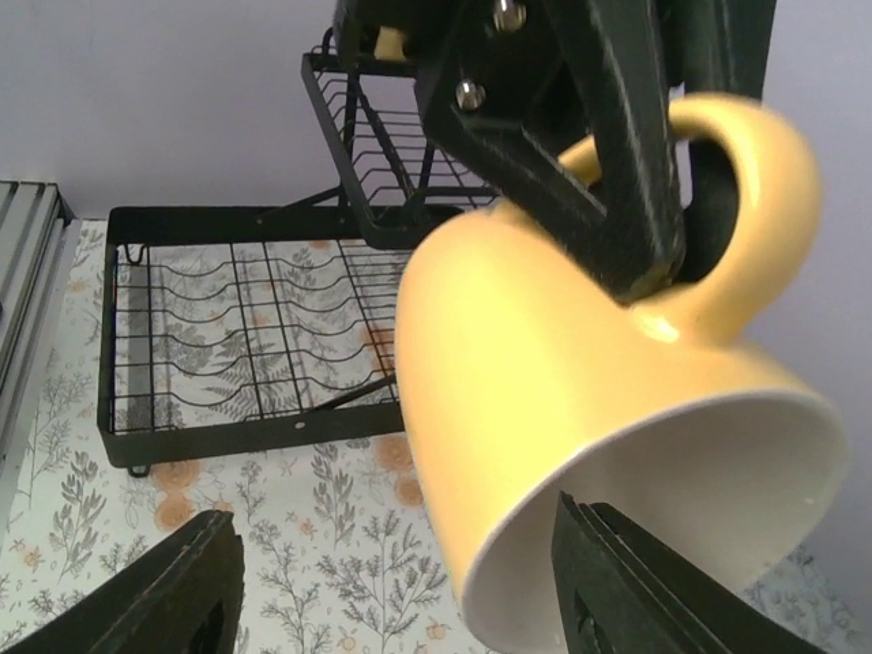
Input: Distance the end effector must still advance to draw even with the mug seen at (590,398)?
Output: 0.9 cm
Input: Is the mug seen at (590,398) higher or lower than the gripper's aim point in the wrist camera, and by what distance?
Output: Up by 2.2 cm
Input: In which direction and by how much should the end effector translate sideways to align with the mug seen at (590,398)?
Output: Right by 2.9 cm
